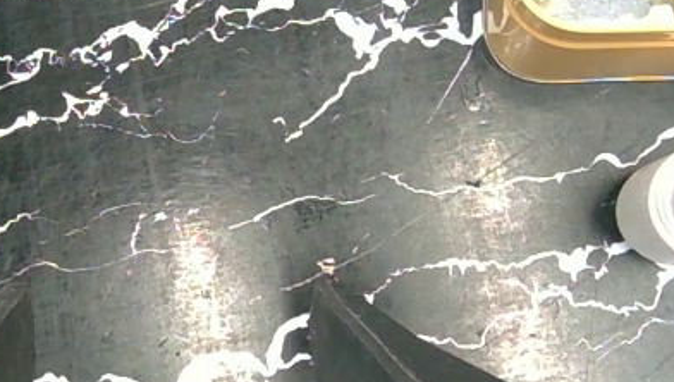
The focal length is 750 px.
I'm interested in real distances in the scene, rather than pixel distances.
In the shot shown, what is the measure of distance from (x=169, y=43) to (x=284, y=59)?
0.047 m

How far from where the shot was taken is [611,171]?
10.76 inches

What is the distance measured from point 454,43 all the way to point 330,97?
0.155 feet

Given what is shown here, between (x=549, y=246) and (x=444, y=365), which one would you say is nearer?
(x=444, y=365)

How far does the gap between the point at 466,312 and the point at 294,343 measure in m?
0.061

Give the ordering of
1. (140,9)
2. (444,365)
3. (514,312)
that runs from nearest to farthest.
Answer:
(444,365) → (514,312) → (140,9)

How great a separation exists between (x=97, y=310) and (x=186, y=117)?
0.083 m

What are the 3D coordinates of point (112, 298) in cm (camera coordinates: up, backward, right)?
(-4.2, -27.9, -8.7)

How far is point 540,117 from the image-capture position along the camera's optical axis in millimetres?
277

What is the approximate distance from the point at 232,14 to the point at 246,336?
0.123 metres

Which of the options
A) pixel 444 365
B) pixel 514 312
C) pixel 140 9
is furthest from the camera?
pixel 140 9

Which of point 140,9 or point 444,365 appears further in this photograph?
point 140,9

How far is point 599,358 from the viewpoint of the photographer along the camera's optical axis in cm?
26.7

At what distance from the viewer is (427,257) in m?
0.274

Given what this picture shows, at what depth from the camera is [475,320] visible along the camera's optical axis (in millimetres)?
270

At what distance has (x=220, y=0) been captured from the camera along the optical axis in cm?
28.9

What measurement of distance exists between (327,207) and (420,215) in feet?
0.107

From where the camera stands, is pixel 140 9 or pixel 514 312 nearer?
pixel 514 312

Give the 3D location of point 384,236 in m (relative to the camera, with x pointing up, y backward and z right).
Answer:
(-0.016, -0.275, 0.015)

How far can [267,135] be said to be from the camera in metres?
0.282

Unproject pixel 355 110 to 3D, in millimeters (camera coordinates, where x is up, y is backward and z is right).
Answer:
(29, -281, 5)

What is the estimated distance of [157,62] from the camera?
288 mm

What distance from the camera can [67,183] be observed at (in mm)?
285
